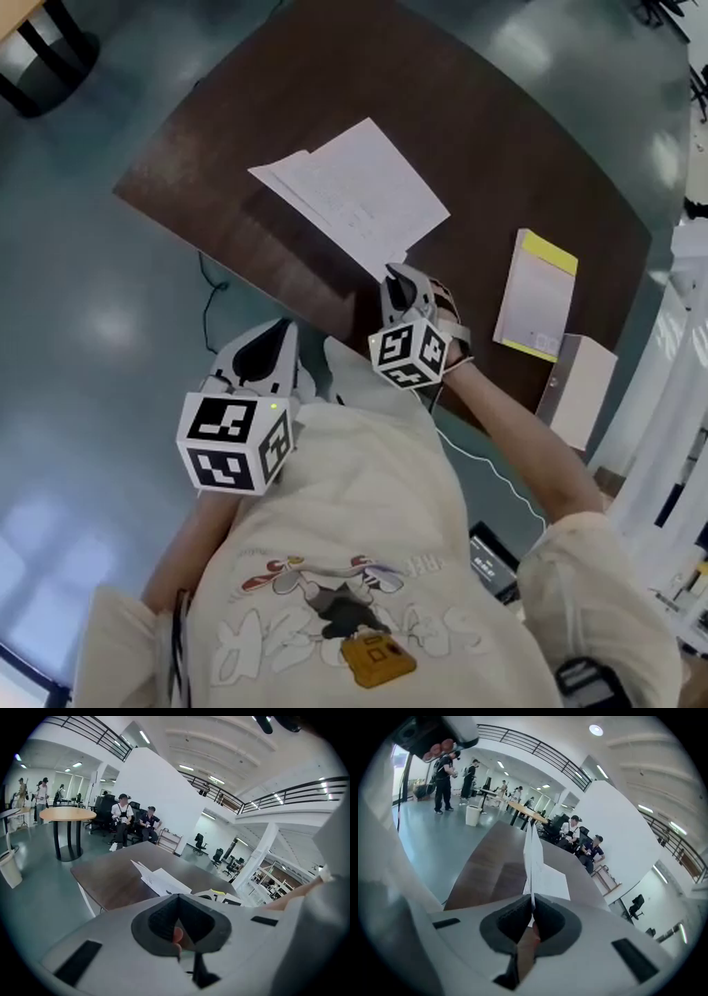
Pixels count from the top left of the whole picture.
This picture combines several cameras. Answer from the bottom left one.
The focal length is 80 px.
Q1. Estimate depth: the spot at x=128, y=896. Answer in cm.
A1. 30.5 cm

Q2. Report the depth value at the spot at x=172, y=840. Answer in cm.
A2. 270.6 cm

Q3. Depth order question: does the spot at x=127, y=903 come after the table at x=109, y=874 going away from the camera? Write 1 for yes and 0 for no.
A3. 0

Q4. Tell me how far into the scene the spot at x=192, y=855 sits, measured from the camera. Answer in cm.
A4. 416.9 cm

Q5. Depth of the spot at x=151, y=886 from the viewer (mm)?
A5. 395 mm

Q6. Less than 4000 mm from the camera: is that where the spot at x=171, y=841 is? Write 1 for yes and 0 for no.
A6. 1

